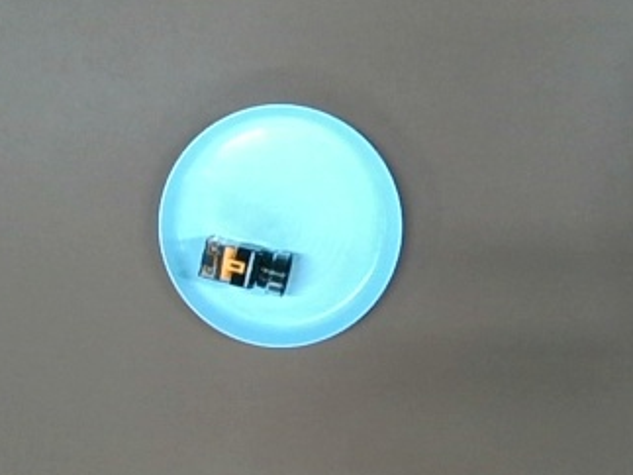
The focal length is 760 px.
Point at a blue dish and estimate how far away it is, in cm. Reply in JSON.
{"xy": [281, 177], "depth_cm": 58.6}
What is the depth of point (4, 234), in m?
0.605
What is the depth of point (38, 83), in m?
0.587
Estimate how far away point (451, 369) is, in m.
0.603
